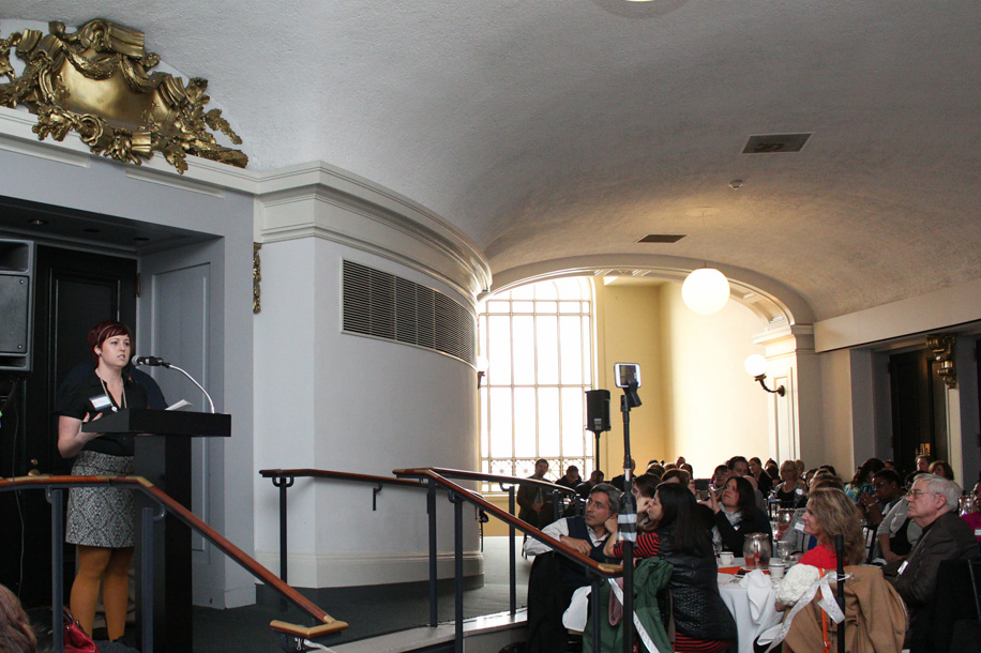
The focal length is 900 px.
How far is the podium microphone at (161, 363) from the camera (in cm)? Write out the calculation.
Opposite edges: (135, 356), (214, 404)
True span across the view: about 37.9 cm
Span in the image = sqrt((214 - 135)^2 + (404 - 356)^2) = 92 px
Depth = focal length * true span / span in the image = 900 * 37.9 / 92 = 370.8 cm
